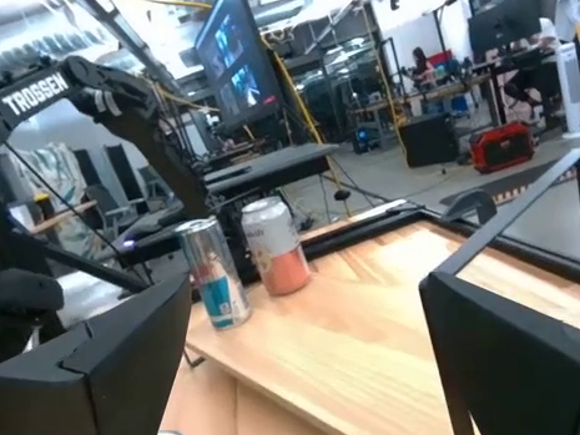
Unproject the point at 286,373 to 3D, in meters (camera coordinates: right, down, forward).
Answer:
(-0.004, 0.146, 0.377)

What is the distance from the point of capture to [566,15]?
377.5cm

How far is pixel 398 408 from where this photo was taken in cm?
29.3

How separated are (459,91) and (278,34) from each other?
221.9 centimetres

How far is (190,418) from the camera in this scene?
0.41 metres

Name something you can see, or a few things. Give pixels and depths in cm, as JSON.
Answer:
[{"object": "pink can", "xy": [277, 246], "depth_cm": 52.4}, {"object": "blue can", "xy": [212, 277], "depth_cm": 47.7}]

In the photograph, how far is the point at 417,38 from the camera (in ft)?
15.75

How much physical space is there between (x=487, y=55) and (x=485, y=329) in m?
4.81

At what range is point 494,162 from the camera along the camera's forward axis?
3.62 meters

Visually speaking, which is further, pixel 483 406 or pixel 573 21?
pixel 573 21

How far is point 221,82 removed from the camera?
1392 millimetres

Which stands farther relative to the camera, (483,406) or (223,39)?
(223,39)

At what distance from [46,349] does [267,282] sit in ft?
1.61

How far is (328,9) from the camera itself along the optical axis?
485.8 cm

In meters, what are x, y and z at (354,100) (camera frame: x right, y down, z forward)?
(0.803, -1.459, 5.050)

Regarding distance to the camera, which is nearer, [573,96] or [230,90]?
[230,90]

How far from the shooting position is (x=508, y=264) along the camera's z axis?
524 millimetres

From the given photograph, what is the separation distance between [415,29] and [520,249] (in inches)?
195.64
